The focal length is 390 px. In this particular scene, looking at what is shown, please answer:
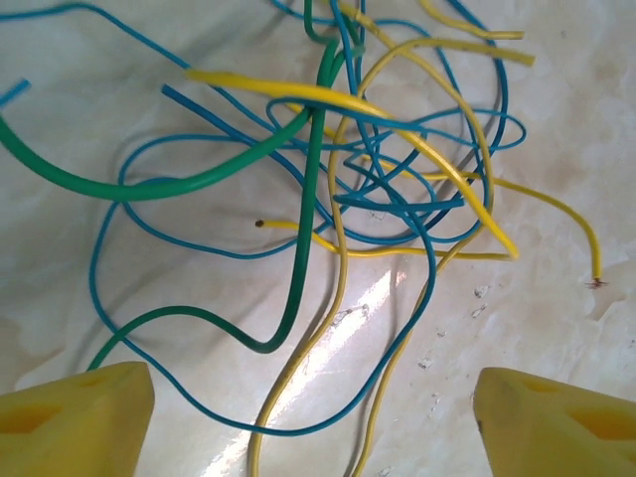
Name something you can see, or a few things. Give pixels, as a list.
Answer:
- green cable (311, 199)

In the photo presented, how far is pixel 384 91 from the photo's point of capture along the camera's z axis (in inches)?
6.97

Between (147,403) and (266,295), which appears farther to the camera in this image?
(266,295)

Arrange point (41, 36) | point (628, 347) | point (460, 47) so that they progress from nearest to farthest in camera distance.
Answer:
1. point (41, 36)
2. point (460, 47)
3. point (628, 347)

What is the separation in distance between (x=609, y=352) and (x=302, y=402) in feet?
0.65

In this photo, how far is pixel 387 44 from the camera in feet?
0.58

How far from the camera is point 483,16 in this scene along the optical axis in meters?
0.20

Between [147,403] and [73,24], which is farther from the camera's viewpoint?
[73,24]

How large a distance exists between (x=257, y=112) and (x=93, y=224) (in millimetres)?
75

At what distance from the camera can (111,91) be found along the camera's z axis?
140 millimetres

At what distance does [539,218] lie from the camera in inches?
8.36

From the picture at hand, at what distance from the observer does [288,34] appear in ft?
0.53

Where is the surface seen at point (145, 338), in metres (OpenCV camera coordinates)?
(-0.062, 0.036, 0.146)

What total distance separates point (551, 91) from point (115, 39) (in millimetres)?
215

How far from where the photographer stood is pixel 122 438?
0.08 metres

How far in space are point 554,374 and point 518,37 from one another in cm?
18.5

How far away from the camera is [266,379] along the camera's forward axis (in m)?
0.16

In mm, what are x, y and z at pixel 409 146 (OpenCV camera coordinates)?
(46, -45, 183)
